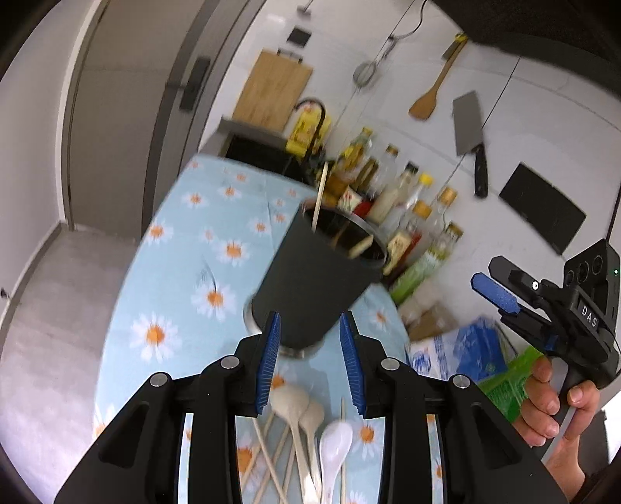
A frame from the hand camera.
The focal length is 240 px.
Give the depth of the point at (378, 265) relative to the camera. Reply in plain English. Maybe 0.213 m.
Find the distance between the point at (437, 251) and the point at (378, 265). Reply in plain English. Somewhere around 0.272 m.
Which of the point at (214, 187) and the point at (280, 259) is at the greater distance from the camera? Reply in plain English. The point at (214, 187), by depth.
From the camera's point of view, which is nearer: the point at (245, 456) or the point at (437, 251)? Reply in plain English. The point at (245, 456), I think.
